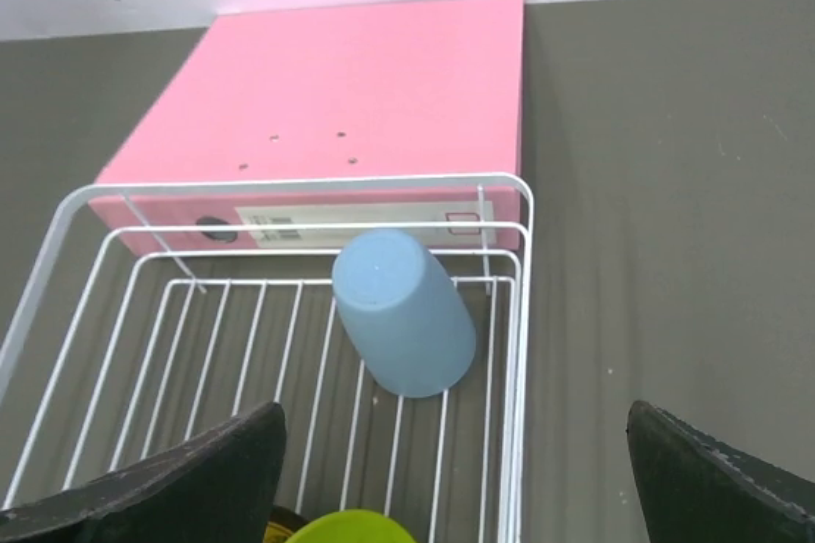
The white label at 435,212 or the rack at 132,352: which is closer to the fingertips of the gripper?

the white label

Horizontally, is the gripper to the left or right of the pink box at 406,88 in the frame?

right

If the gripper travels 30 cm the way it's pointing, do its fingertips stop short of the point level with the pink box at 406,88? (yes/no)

yes

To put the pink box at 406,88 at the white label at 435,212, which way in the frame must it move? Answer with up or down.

down

